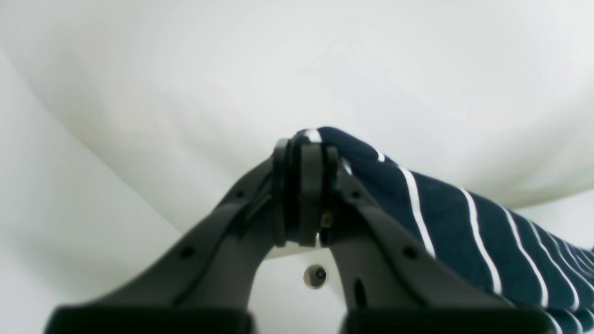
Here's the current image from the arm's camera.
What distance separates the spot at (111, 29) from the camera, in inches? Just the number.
15.8
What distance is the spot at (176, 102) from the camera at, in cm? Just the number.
48.0
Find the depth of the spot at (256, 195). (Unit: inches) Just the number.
3.5
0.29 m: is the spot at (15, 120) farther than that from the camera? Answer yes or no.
Yes
